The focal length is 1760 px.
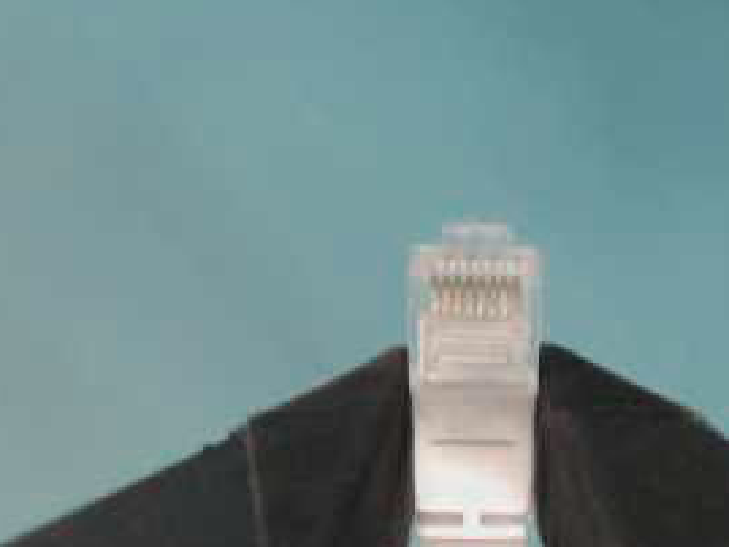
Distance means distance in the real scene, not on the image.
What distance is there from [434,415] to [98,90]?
0.11 metres

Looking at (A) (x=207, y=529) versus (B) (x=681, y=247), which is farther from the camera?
(B) (x=681, y=247)

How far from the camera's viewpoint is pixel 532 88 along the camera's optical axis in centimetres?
22.6

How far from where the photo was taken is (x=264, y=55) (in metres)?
0.23

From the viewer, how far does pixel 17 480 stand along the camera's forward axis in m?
0.24

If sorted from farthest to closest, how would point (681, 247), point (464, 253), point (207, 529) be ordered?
1. point (681, 247)
2. point (464, 253)
3. point (207, 529)

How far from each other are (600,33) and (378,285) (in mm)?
43

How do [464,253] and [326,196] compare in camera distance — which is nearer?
[464,253]

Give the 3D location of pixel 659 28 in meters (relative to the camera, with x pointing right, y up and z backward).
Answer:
(0.037, 0.031, -0.222)

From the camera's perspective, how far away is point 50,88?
24.1 cm

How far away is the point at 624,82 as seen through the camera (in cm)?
22.3

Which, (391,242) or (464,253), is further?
(391,242)

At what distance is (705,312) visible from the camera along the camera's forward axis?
22.1 centimetres

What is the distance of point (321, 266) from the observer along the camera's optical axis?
23.3 centimetres

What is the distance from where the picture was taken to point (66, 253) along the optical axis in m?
0.24

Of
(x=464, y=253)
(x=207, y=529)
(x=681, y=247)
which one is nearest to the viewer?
(x=207, y=529)

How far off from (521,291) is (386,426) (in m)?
0.02

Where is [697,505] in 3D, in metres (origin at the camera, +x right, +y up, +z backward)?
(0.019, -0.013, -0.101)

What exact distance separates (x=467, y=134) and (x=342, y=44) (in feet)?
0.07

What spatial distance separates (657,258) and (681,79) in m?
0.02

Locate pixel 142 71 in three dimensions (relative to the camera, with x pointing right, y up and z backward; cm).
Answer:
(-2.9, 2.7, -23.8)

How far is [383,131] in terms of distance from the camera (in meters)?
0.23
